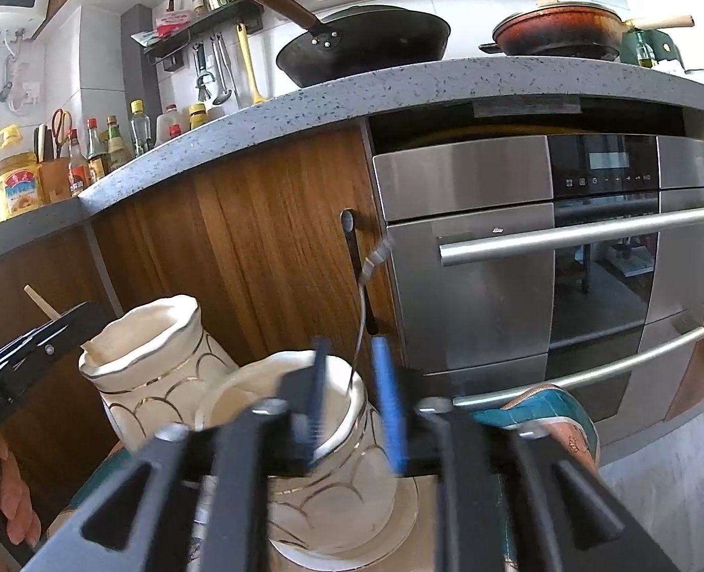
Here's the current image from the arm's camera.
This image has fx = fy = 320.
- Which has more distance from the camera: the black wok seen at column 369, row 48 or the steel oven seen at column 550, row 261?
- That's the black wok.
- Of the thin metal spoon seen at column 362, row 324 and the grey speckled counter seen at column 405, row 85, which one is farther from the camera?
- It would be the thin metal spoon.
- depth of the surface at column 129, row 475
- 4.9 cm, roughly.
